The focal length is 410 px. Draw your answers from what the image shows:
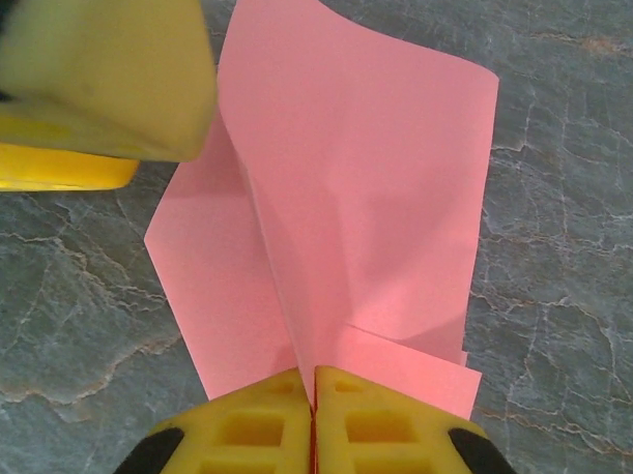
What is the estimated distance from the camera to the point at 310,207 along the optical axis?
0.421 ft

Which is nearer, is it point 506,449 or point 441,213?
point 506,449

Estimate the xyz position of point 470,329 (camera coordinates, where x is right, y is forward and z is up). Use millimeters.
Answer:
(47, 122, -28)

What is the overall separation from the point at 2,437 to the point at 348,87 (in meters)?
0.145

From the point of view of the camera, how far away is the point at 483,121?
0.152 m

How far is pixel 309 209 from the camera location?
12.8 cm

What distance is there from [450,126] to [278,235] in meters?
0.076

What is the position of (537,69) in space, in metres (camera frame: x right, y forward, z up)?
(0.092, 0.167, 0.070)

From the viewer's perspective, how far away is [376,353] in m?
0.113

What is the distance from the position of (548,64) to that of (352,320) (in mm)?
141

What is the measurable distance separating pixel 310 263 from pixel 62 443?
78 mm

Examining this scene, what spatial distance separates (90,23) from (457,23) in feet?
0.560

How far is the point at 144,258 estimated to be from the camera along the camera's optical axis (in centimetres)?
11.9

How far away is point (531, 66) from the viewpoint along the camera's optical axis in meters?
0.168

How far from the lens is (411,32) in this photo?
0.167 metres

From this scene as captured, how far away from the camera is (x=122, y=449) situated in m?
0.101

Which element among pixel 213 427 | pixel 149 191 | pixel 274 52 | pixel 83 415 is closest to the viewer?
pixel 213 427

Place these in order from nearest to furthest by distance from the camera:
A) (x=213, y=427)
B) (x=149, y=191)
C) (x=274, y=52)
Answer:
(x=213, y=427) < (x=149, y=191) < (x=274, y=52)

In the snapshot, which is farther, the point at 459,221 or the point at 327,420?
the point at 459,221

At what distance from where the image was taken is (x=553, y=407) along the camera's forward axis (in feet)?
0.382

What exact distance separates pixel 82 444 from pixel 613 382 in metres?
0.149

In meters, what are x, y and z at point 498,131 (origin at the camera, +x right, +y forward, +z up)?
(0.069, 0.152, 0.040)

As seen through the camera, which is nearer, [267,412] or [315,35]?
[267,412]
